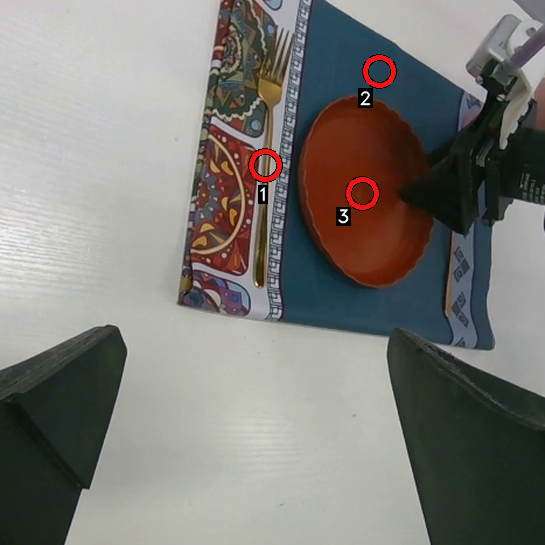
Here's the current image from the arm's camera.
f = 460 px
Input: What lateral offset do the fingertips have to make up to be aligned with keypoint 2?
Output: 4.4 in to the right.
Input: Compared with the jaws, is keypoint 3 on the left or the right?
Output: Right.
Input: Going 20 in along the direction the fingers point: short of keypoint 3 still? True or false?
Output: False.
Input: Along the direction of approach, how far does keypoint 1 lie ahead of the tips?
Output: 9.0 in.
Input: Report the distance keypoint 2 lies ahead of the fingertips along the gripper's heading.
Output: 14.6 in.
